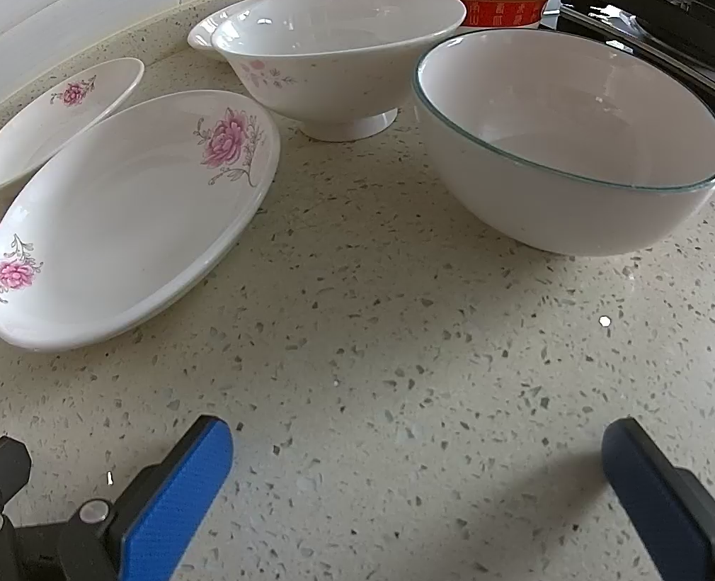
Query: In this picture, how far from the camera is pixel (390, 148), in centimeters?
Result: About 22.1 centimeters.
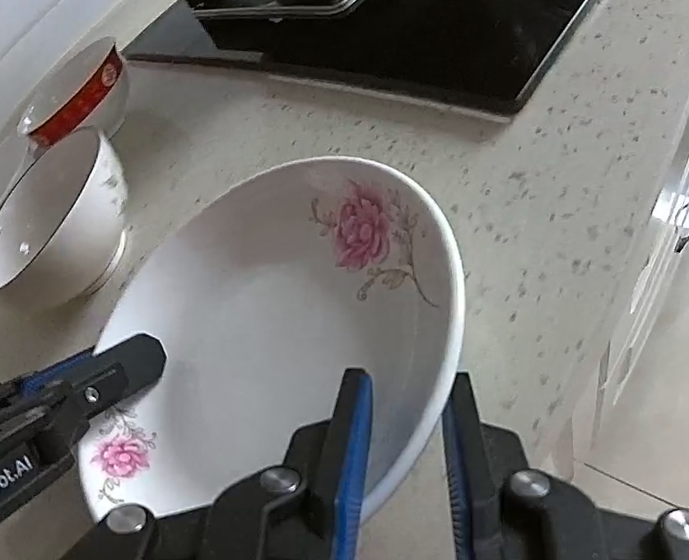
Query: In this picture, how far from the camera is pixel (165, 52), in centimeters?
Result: About 38.9 centimeters.
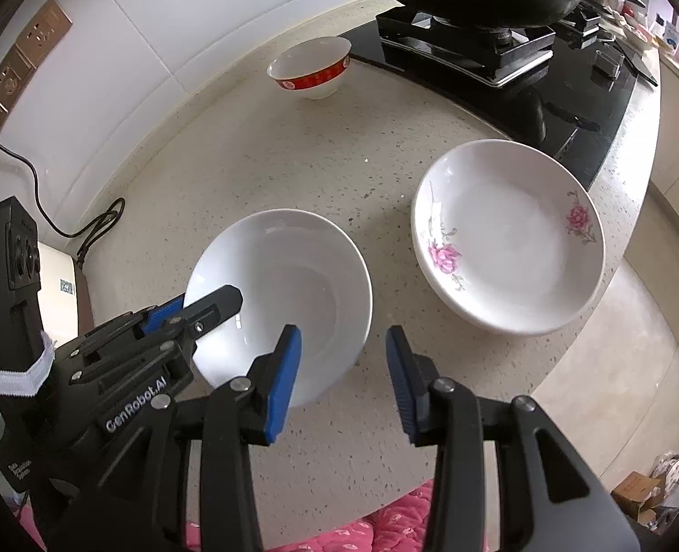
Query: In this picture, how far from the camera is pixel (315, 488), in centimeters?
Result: About 17.3 centimeters.
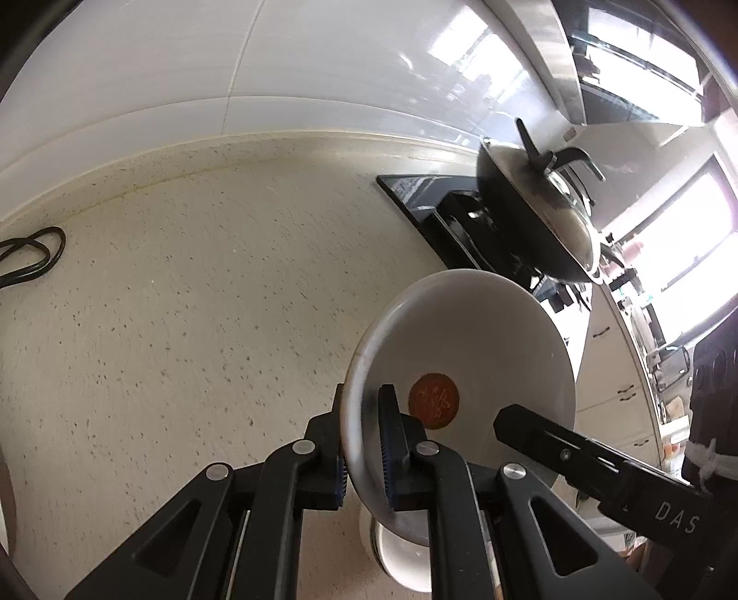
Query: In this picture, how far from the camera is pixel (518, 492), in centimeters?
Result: About 5.5 centimeters.
